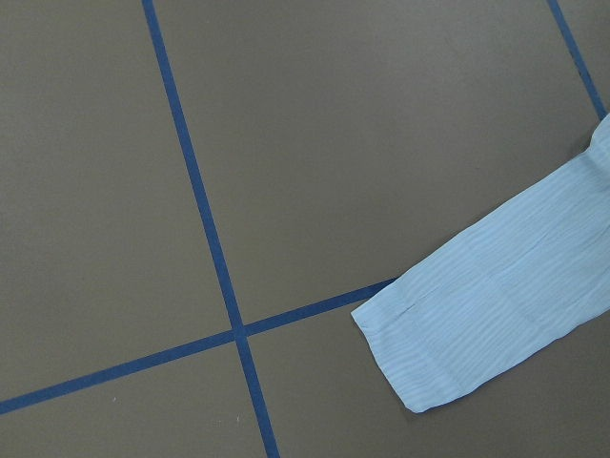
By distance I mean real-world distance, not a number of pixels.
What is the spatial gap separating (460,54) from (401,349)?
29.2 cm

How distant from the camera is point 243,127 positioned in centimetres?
41.5

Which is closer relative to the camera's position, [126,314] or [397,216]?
[126,314]

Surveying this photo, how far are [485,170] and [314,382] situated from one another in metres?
0.251

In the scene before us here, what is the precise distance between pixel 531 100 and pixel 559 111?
0.029 m

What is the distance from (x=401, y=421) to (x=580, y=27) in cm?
43.0

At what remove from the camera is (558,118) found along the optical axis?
1.421ft

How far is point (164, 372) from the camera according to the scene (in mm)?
373

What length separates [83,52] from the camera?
420 millimetres

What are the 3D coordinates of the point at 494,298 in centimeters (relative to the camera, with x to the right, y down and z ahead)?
(16.8, 5.9, 39.5)

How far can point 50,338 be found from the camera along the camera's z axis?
0.374 meters

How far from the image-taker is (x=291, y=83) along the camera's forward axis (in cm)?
42.5

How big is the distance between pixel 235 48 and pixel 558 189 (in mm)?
336

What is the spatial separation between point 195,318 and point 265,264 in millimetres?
75

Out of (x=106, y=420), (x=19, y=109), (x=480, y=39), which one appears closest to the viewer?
(x=106, y=420)

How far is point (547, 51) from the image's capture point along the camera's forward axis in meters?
0.446

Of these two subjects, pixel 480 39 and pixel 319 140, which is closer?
pixel 319 140

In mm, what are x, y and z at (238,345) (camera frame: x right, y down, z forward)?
(-57, 98, 380)

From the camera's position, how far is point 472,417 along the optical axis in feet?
1.247

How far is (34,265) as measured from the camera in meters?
0.383

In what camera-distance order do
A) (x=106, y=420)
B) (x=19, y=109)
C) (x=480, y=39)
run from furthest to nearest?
(x=480, y=39), (x=19, y=109), (x=106, y=420)

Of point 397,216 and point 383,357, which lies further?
point 397,216

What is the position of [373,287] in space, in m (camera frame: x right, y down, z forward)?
(0.060, 0.050, 0.396)
